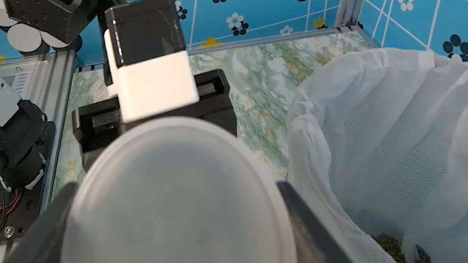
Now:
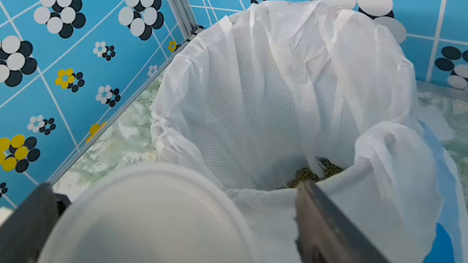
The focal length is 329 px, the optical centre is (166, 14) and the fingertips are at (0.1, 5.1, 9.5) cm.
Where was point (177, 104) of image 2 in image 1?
[328, 98]
